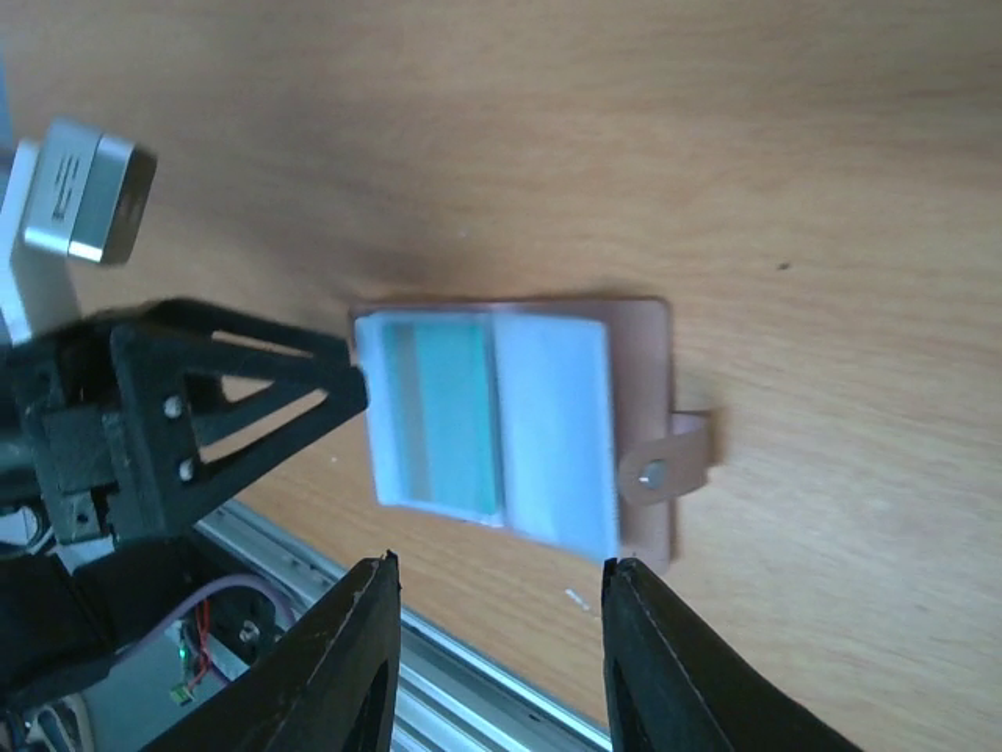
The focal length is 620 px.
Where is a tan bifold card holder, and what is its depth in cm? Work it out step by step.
Location: (520, 415)
Edge pixels: (531, 300), (531, 538)
Size in the image = 538 - 300 = 238 px
Real size ≈ 9.8 cm
Distance from the camera = focal length * real size / size in the image = 620 * 9.8 / 238 = 25.5 cm
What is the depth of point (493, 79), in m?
0.236
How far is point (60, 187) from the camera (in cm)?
19.2
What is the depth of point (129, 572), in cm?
40.0
